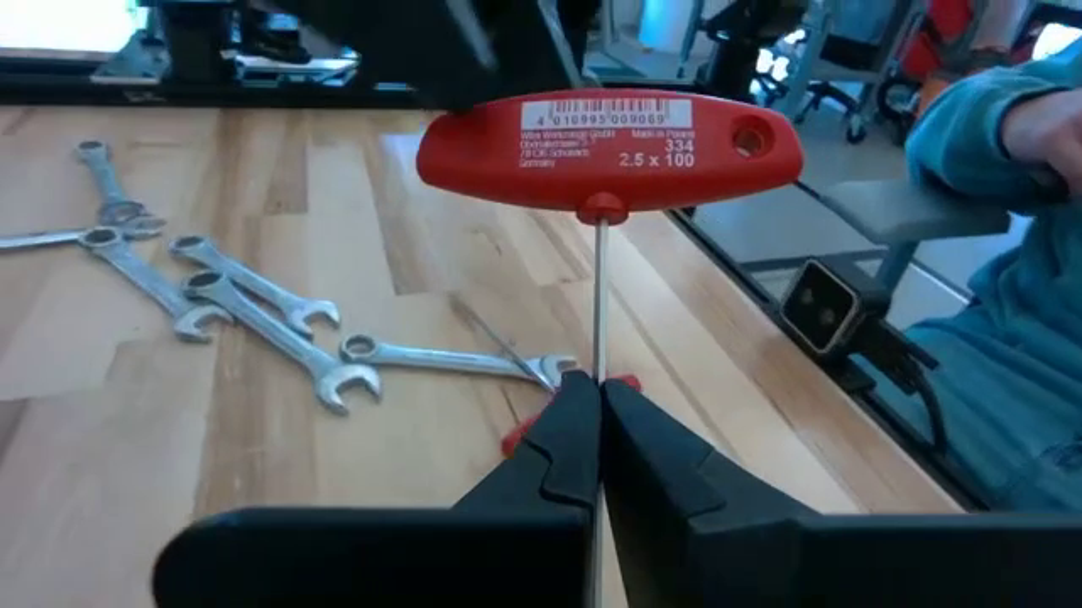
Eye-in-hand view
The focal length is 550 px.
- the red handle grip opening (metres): 0.026
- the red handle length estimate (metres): 0.077
